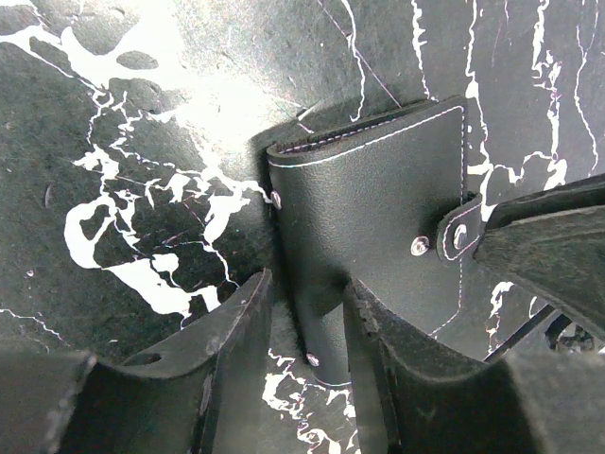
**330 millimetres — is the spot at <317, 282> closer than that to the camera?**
Yep.

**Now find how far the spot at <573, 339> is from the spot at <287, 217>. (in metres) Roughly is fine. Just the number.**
0.29

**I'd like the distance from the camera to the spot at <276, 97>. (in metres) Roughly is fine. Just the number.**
0.13

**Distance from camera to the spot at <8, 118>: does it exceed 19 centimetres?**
Nope.

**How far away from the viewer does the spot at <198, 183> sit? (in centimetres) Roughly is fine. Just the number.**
13

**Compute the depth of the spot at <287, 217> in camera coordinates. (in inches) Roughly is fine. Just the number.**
5

